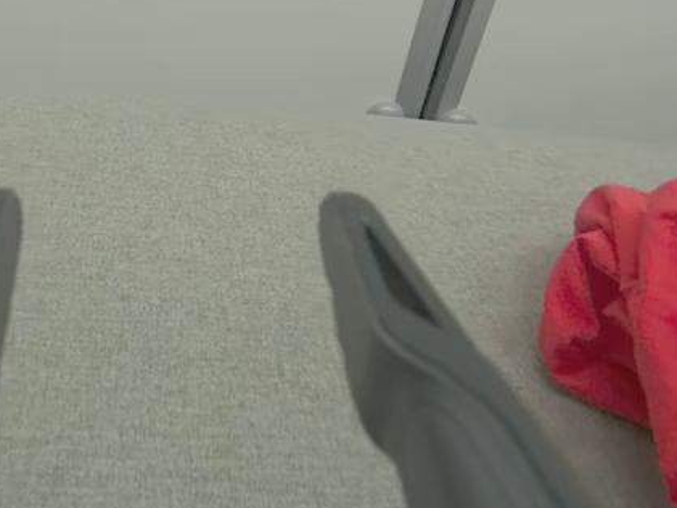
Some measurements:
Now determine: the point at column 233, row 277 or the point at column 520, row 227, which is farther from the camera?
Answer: The point at column 520, row 227
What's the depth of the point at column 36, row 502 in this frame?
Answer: 7.9 inches
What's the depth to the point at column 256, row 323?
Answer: 10.7 inches
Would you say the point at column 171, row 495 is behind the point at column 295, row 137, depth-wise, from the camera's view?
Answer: No
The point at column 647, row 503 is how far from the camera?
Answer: 9.9 inches
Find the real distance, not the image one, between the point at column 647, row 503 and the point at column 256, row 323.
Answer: 5.0 inches
